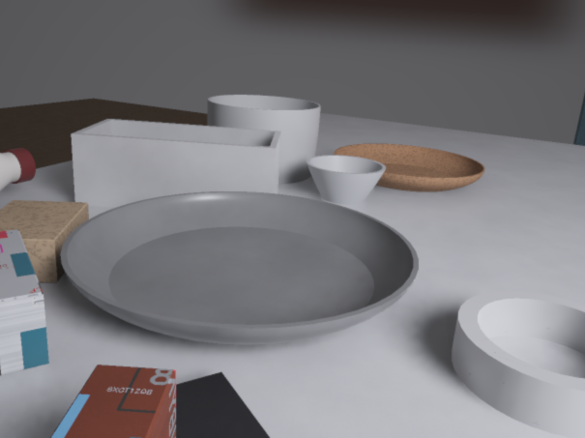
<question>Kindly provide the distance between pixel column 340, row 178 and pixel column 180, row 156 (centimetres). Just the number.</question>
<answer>15</answer>
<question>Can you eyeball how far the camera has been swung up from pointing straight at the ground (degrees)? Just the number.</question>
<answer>71</answer>
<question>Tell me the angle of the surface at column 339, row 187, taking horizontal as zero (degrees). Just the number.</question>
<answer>63</answer>
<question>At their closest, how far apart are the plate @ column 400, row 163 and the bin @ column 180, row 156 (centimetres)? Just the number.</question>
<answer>9</answer>
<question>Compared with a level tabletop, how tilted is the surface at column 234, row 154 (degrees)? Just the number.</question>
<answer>90</answer>
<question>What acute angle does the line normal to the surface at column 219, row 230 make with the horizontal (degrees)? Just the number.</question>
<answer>88</answer>
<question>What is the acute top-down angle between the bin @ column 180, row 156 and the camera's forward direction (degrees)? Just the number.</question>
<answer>89</answer>
